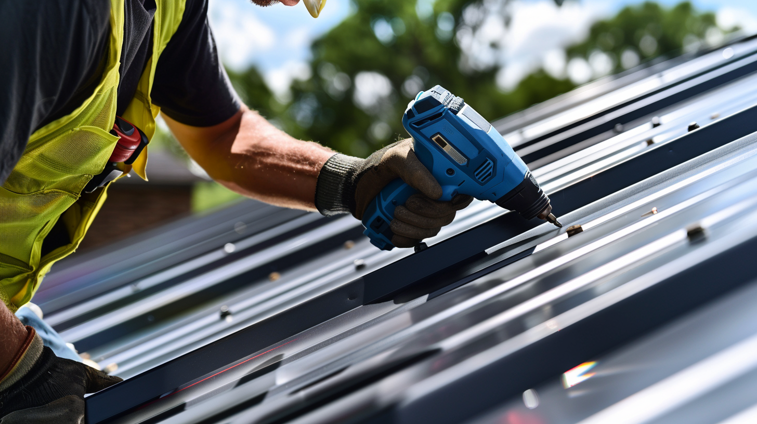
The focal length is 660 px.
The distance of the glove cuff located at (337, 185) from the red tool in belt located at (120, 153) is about twenty-six centimetres.
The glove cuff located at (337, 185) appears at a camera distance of eighty-four centimetres.
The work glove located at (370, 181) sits seventy-nine centimetres from the camera.
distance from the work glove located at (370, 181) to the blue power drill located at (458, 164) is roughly twelve centimetres
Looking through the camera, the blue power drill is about seventy-one centimetres away.
